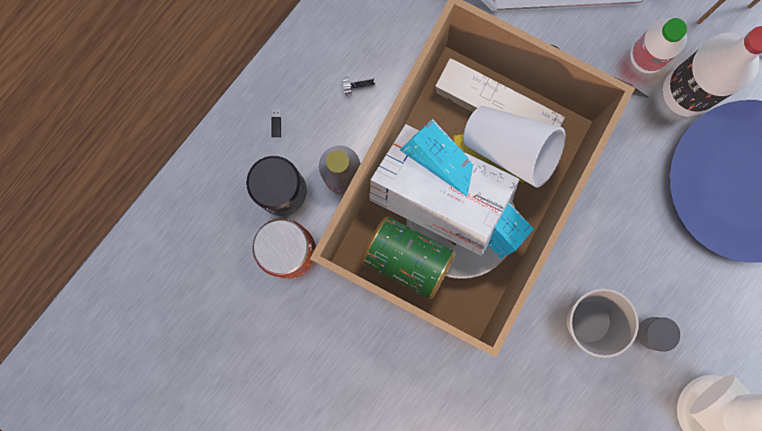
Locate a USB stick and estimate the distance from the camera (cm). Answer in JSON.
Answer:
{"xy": [276, 123], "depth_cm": 150.6}

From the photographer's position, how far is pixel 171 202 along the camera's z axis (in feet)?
4.940

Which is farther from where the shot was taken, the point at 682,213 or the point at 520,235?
the point at 682,213

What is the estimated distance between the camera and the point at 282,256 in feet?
4.555

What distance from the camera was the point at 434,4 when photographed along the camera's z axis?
5.005 feet

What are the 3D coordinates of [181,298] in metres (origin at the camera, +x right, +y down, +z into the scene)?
(-0.291, 0.121, 1.493)

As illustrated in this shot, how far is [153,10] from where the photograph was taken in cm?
218.7

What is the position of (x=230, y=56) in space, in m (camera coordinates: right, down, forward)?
(-0.319, -0.338, 2.176)

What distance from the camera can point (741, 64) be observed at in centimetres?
127.1

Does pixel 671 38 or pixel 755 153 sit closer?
pixel 671 38

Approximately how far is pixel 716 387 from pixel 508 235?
360 mm

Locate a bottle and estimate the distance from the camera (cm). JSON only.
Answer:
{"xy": [339, 168], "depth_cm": 134.6}

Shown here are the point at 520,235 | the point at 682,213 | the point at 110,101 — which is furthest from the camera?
the point at 110,101

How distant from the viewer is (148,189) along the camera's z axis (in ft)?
4.947

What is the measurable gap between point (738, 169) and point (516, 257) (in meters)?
0.348

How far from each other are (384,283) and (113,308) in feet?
1.297

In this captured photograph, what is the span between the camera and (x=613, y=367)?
147.6 cm

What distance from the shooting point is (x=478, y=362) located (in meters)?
1.479

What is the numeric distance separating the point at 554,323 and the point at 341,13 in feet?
1.821
